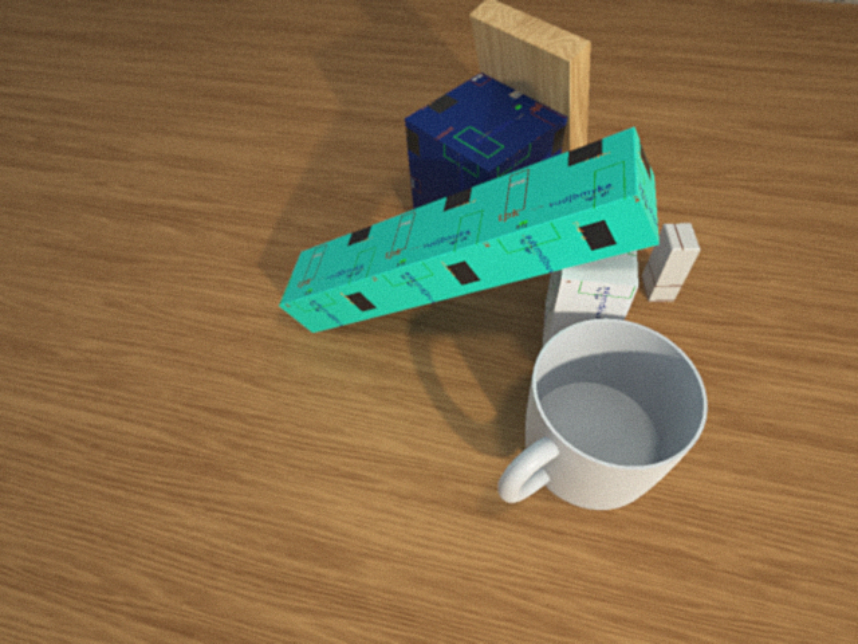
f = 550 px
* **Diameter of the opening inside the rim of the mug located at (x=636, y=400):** 7.4 cm
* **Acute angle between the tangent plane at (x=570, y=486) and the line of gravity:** 3°
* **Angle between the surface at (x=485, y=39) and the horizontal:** 76°
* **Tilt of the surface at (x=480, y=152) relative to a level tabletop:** 0°
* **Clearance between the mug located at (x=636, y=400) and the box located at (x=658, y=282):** 7.1 cm
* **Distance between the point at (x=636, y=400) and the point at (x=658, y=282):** 8.0 cm
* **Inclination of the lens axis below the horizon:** 55°
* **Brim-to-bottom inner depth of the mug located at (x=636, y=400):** 5.9 cm
